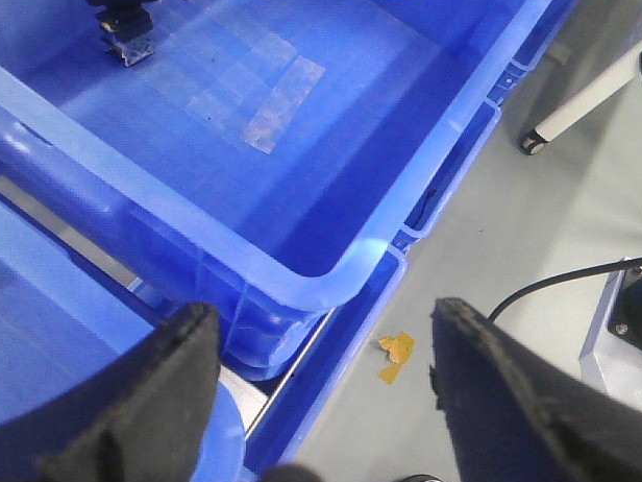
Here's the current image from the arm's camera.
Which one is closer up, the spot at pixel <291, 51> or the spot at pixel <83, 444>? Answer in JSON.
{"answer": "spot at pixel <83, 444>"}
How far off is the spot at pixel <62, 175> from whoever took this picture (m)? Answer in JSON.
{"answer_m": 0.245}
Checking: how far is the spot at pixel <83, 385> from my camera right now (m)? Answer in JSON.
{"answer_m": 0.082}
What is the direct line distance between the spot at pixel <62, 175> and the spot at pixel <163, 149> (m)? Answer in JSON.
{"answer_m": 0.205}
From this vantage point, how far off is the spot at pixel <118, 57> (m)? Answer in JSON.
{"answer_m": 0.477}
